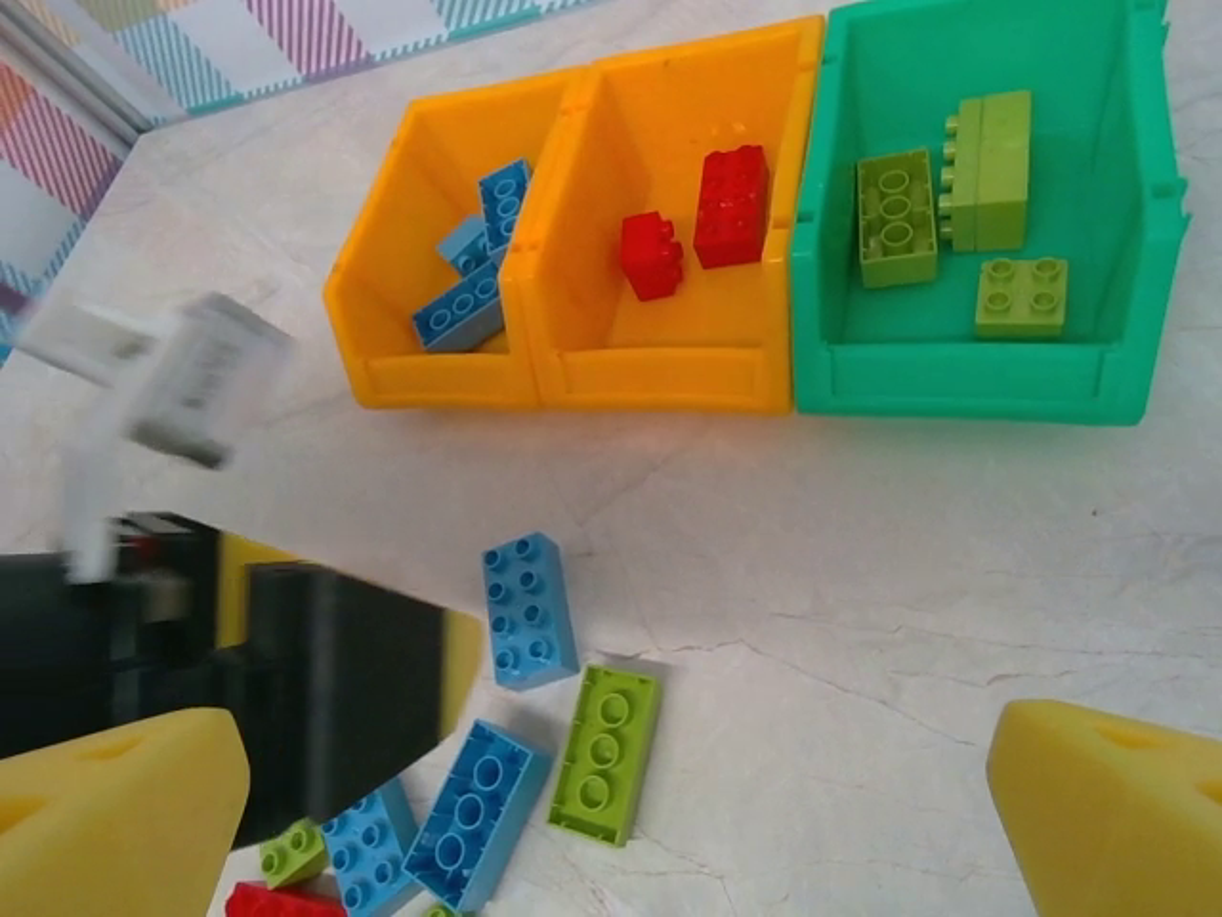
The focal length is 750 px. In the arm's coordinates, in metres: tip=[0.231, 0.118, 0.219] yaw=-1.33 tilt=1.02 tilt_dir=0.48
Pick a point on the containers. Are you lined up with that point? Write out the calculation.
Containers: pixel (659, 375)
Going straight down, the gripper lands at: (828, 837)
Error right in the picture ≈ -0.042 m
Error up in the picture ≈ 0.182 m
Picture right, in the arm's axes = (cos(yaw), sin(yaw)) = (cos(-1.33), sin(-1.33)) = (0.238, -0.971)
Picture up, in the arm's axes = (-sin(yaw), cos(yaw)) = (0.971, 0.238)
Move = error right * picture right + error up * picture up = -0.042 * (0.238, -0.971) + 0.182 * (0.971, 0.238) = (0.167, 0.084) m
Target = tip + move = (0.231, 0.118) + (0.167, 0.084) = (0.398, 0.202) m
Length of the move = sqrt(0.167^2 + 0.084^2) = 0.187 m
Lined up (within 0.02 m)? 0.187 >= 0.02, so no
